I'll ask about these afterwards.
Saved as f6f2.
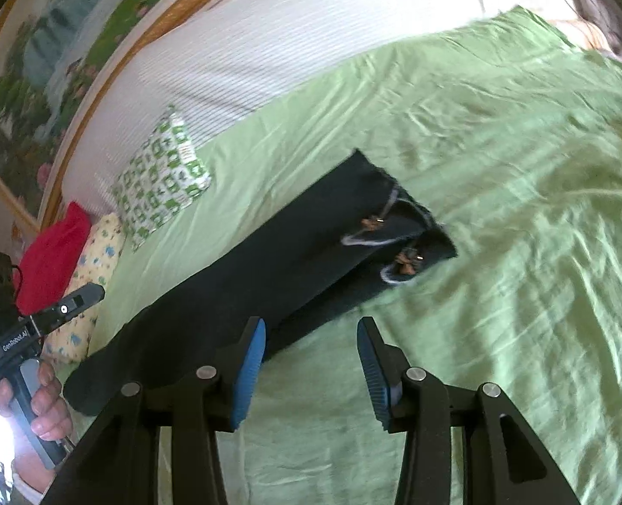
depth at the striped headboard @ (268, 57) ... 44.8 centimetres.
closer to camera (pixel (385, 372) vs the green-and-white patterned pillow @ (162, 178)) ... Pixel (385, 372).
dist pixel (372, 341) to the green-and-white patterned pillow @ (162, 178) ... 60.7 centimetres.
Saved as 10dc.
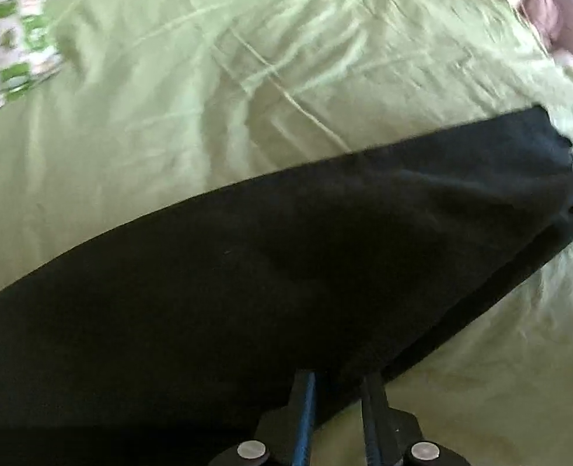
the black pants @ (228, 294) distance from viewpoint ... 14.6 centimetres.
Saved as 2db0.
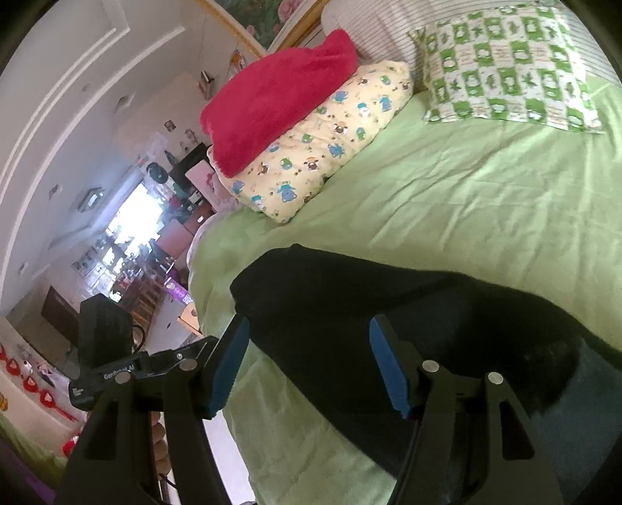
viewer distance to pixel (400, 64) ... 38.7 centimetres.
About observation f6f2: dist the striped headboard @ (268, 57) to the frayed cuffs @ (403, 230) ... 52.2 centimetres.
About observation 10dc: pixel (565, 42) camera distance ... 120.1 centimetres.
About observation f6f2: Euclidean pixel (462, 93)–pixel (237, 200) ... 38.7 centimetres.
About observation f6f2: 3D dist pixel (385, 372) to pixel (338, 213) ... 13.7 centimetres.
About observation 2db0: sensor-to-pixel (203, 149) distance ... 229.0 centimetres.
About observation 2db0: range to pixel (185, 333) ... 243.3 centimetres.
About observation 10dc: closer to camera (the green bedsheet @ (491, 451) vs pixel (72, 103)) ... The green bedsheet @ (491, 451).
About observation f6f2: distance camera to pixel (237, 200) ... 44.4 centimetres.
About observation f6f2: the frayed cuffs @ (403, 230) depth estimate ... 15.1 centimetres.
